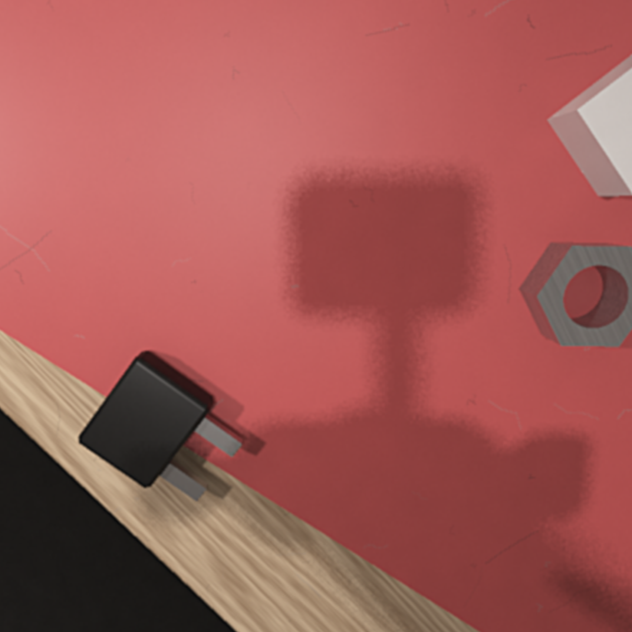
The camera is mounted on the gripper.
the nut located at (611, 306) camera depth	202 mm.
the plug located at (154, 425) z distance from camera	204 mm.
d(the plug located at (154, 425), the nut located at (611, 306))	159 mm.
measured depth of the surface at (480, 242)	207 mm.
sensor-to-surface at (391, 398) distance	217 mm.
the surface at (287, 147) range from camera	200 mm.
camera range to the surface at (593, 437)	221 mm.
